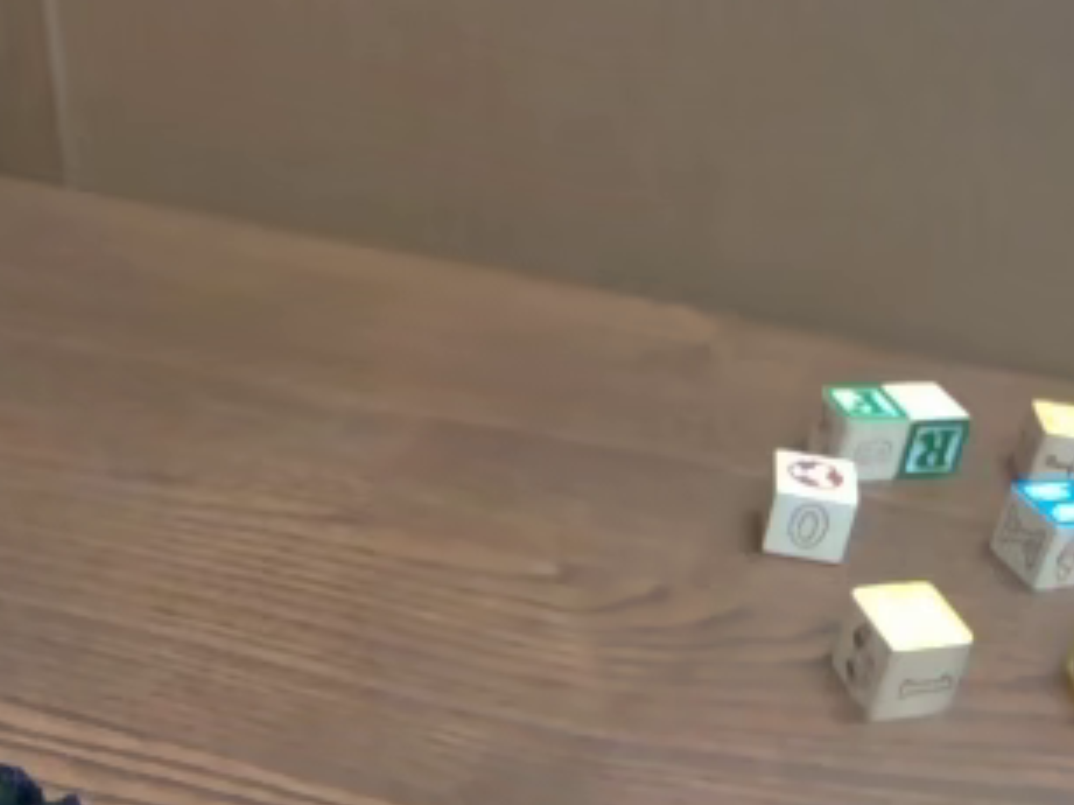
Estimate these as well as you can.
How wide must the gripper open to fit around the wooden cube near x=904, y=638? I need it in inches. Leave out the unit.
1.7
